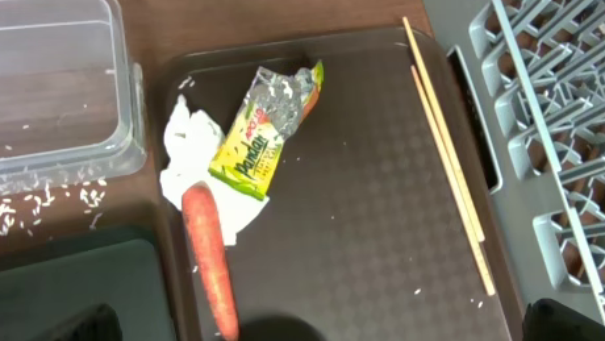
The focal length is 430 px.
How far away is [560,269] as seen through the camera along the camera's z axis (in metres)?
0.342

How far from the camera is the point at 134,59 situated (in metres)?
0.422

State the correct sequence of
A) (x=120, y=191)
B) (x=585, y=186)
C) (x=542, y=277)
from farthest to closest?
1. (x=585, y=186)
2. (x=120, y=191)
3. (x=542, y=277)

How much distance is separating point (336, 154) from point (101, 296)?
23.9 centimetres

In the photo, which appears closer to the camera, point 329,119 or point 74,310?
point 74,310

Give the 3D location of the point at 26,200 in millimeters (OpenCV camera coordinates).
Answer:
(-240, 26, 381)

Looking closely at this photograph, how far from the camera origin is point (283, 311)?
0.373 meters

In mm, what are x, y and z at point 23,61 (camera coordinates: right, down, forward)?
(-247, -96, 387)

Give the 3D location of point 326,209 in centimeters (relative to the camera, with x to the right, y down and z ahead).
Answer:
(2.3, 3.7, 39.8)

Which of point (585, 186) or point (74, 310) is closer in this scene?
point (74, 310)

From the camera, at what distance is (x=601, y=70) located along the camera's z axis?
1.469 feet

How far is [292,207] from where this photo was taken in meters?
0.396

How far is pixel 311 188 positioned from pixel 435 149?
13.3 cm

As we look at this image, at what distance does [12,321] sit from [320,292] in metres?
0.252

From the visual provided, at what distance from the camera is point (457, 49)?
1.383 feet

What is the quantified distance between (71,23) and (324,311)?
0.317 m

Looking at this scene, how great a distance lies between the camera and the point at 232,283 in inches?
14.73

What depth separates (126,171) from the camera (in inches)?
15.20

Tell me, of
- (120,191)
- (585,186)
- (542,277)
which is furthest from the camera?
(585,186)

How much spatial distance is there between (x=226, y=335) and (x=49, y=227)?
0.180 metres

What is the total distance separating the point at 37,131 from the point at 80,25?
110mm

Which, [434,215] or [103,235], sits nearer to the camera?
[103,235]

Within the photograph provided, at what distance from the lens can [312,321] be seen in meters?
0.373
